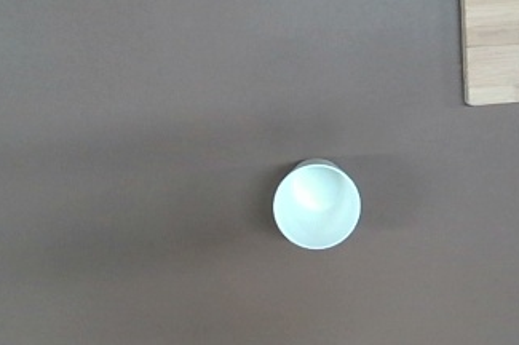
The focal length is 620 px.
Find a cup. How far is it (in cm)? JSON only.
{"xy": [316, 205], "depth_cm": 59.9}
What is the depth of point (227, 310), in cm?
64.8
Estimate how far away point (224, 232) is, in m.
0.631
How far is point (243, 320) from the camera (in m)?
0.650
